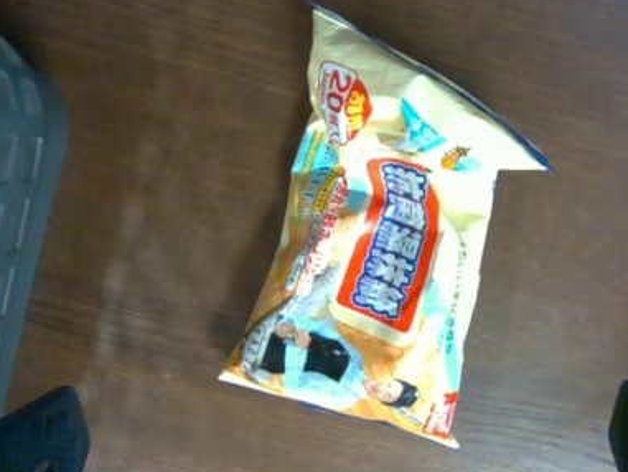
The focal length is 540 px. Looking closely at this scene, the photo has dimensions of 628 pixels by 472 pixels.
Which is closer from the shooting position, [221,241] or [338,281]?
[338,281]

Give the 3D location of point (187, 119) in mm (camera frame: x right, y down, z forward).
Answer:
(-72, -67, 311)

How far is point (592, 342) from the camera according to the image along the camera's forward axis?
0.304 metres

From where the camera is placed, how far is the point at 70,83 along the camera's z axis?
1.032 ft

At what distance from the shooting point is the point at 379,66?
0.247 metres

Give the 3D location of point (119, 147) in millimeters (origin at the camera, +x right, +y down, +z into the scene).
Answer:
(-112, -51, 317)

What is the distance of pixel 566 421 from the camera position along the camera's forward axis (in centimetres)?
31.1

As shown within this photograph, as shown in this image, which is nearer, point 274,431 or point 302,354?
point 302,354

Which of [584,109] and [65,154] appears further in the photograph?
[65,154]

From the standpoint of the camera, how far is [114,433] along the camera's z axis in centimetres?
34.0

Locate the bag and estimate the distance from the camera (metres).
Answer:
(376, 256), 0.274 metres

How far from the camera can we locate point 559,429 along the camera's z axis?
1.025 feet

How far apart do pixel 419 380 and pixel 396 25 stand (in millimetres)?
191

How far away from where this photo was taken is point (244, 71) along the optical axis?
30.4 centimetres

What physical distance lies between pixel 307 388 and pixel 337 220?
3.54 inches

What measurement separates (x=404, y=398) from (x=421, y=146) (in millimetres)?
128

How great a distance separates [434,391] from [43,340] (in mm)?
235

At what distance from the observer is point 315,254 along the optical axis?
0.277 m
